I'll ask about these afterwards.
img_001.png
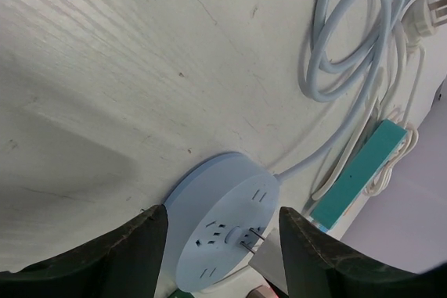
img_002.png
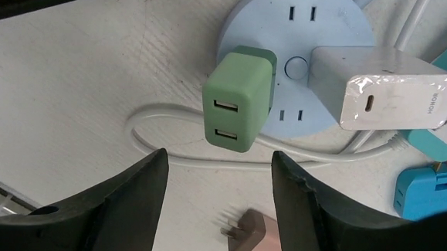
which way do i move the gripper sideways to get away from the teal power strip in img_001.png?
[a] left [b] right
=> [a]
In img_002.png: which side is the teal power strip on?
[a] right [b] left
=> [a]
